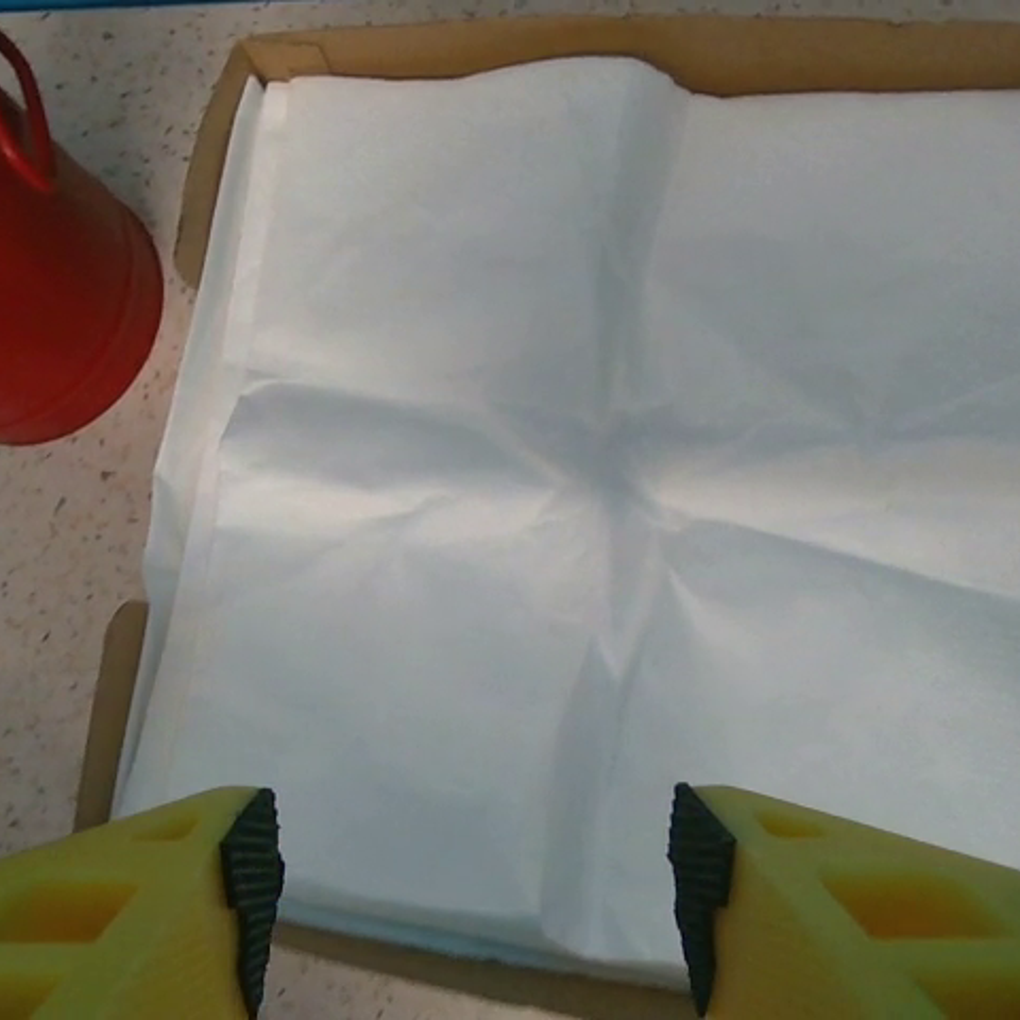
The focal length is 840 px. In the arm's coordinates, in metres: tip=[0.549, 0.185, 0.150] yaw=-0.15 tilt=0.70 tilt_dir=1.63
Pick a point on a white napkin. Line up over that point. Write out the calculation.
White napkin: pixel (638, 436)
Going straight down, the gripper lands at: (541, 769)
Offset right in the image ≈ 0.025 m
Offset up in the image ≈ 0.071 m
Image right, in the arm's axes = (cos(yaw), sin(yaw)) = (cos(-0.15), sin(-0.15)) = (0.989, -0.149)
Image up, in the arm's axes = (-sin(yaw), cos(yaw)) = (0.149, 0.989)
Move = offset right × image right + offset up × image up = 0.025 × (0.989, -0.149) + 0.071 × (0.149, 0.989) = (0.035, 0.066) m
Target = tip + move = (0.549, 0.185) + (0.035, 0.066) = (0.584, 0.251) m
Length of the move = √(0.035² + 0.066²) = 0.075 m
Lined up before the move (within 0.02 m)? 0.075 ≥ 0.02, so no
